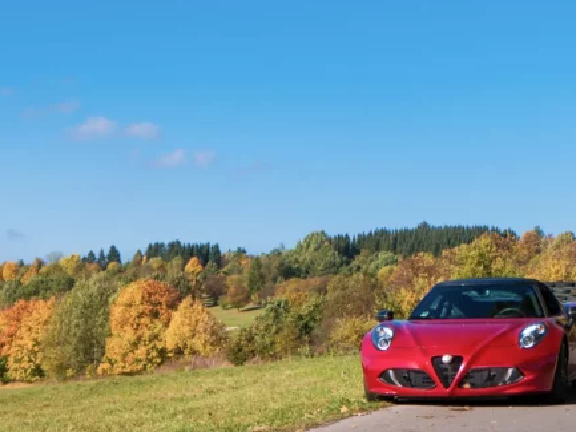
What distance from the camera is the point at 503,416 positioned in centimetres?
1183

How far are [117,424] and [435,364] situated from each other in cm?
485

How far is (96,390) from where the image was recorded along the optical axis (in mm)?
25709

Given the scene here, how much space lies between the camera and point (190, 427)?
465 inches

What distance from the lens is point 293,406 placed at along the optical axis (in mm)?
13661

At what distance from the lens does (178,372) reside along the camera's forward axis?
2837 centimetres

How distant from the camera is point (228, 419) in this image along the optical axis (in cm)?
1288

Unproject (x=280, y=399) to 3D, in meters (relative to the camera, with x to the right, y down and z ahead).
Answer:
(-0.11, 2.54, 15.43)

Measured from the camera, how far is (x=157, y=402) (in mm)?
19341

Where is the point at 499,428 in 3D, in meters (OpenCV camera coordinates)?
(2.09, 2.11, 10.84)

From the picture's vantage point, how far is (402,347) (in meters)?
12.9

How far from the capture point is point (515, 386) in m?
12.3

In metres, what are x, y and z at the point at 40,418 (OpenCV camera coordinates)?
(-4.21, 3.48, 19.51)
